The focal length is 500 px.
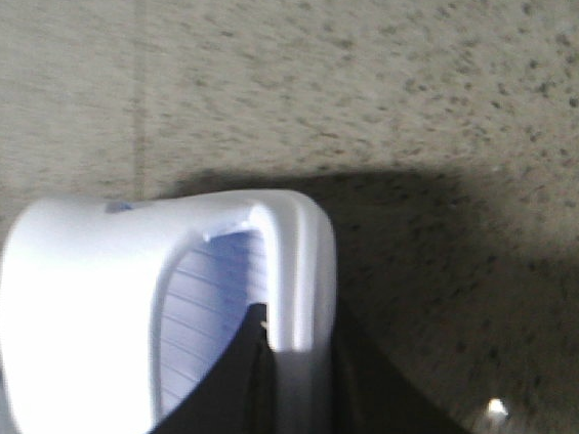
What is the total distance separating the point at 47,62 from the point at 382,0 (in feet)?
0.773

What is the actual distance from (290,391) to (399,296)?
0.265ft

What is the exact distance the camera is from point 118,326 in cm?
14.0

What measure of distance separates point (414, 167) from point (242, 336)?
9.0 cm

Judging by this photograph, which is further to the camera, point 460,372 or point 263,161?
point 263,161

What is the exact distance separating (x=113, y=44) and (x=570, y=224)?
0.238 metres

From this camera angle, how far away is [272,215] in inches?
4.54

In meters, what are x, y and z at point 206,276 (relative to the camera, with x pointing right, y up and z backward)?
(-0.025, -0.018, -0.152)

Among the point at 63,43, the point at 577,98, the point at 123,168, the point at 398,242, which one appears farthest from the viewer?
the point at 63,43

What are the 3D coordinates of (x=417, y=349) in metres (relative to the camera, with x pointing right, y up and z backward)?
(0.039, -0.041, -0.157)

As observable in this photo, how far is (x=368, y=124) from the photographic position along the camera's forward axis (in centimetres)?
17.3

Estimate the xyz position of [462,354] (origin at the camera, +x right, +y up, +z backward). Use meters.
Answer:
(0.051, -0.040, -0.149)

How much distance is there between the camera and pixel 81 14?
294 millimetres

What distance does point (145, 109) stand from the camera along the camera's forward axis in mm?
252

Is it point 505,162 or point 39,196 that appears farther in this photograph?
point 39,196

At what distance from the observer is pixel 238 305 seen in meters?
0.147

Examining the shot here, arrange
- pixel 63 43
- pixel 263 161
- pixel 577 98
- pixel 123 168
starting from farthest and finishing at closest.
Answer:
pixel 63 43 → pixel 123 168 → pixel 263 161 → pixel 577 98

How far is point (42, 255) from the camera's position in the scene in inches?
6.08

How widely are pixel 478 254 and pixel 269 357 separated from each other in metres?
0.082

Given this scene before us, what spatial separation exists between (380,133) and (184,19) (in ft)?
0.402

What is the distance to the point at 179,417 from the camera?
7.2cm

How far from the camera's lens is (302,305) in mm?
96
